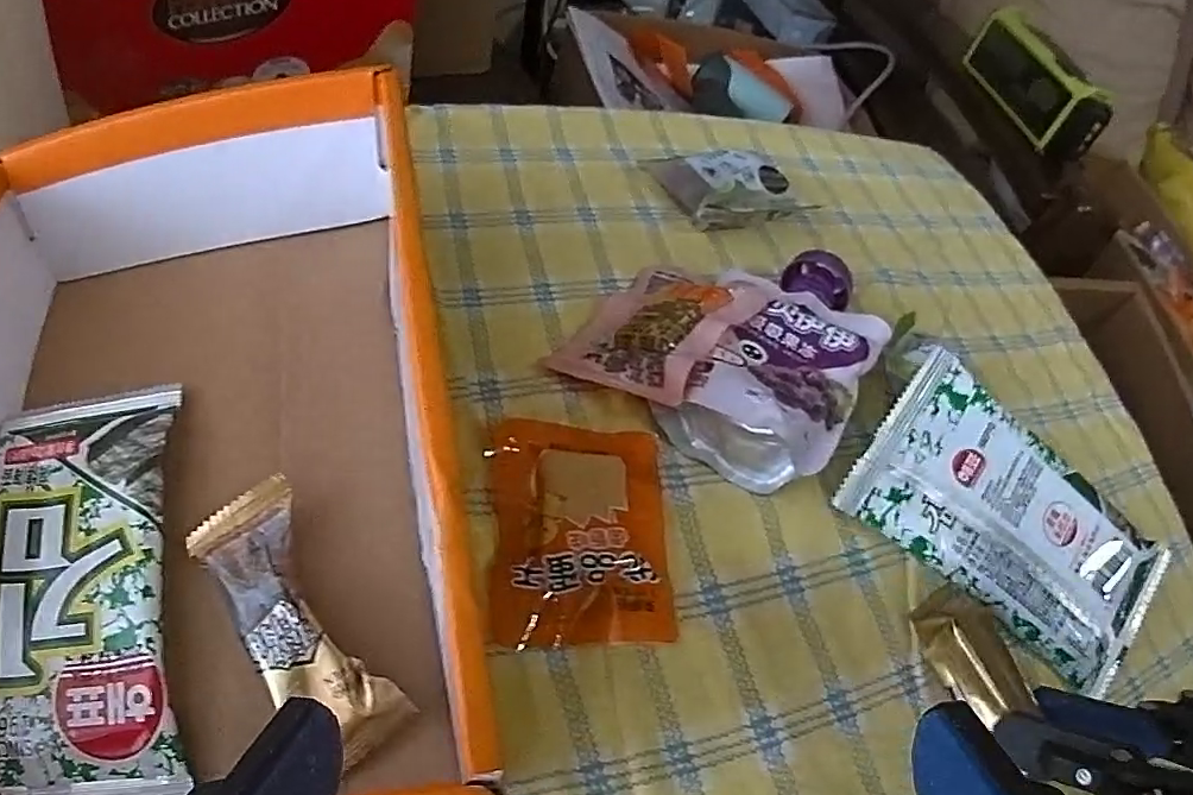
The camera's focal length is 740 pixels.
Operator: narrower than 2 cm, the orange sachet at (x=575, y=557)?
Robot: no
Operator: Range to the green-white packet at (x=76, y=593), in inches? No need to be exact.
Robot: That's 7 in.
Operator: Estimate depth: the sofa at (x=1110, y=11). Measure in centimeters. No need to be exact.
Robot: Estimated at 70 cm.
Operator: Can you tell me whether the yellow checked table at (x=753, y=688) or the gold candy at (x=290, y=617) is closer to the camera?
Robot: Looks like the gold candy.
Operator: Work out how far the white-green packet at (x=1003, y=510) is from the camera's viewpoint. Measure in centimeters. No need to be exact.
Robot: The camera is 25 cm from the white-green packet at (x=1003, y=510).
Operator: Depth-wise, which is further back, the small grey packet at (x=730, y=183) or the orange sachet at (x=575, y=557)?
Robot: The small grey packet, I'd say.
